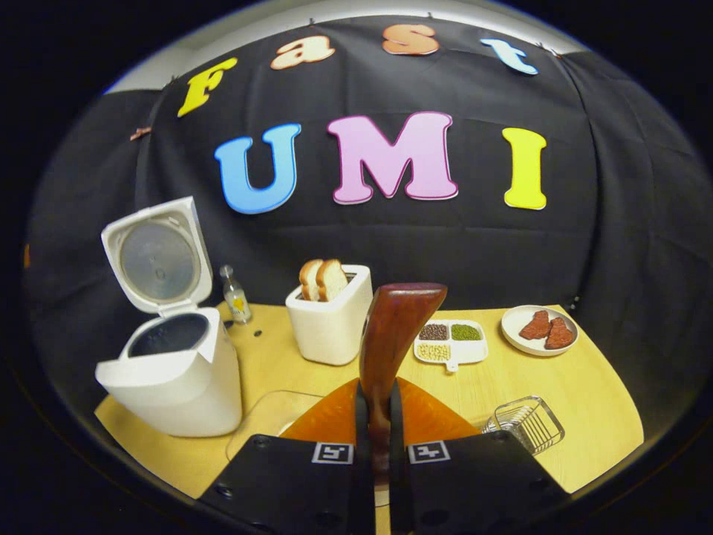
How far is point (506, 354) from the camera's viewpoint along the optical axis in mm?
389

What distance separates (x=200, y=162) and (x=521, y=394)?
1.138 meters

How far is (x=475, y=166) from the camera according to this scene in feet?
1.798

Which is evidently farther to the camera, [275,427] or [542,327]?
[542,327]

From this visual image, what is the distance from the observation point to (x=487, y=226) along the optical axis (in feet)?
1.976

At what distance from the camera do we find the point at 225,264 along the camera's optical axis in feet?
2.500

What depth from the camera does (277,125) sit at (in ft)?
1.994

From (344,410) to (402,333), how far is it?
5.3cm

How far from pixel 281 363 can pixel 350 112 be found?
776 millimetres

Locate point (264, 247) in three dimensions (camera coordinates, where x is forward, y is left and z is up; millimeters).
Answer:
(764, 315, 76)

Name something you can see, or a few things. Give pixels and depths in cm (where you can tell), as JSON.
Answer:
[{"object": "light wood worktop", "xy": [568, 386]}, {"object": "dark brown wooden spoon", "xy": [391, 334], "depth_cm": 8.9}, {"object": "clear wire-frame chopstick holder", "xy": [525, 423]}]

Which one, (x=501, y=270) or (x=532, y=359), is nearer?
(x=532, y=359)

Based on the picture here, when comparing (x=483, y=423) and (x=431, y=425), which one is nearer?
(x=431, y=425)

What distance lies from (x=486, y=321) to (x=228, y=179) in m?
0.925

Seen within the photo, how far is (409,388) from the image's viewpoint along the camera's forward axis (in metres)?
0.111

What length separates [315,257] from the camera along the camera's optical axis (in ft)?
2.456

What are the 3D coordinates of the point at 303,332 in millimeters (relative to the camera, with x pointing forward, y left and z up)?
(437, 105, -142)

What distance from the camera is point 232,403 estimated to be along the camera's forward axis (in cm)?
27.5
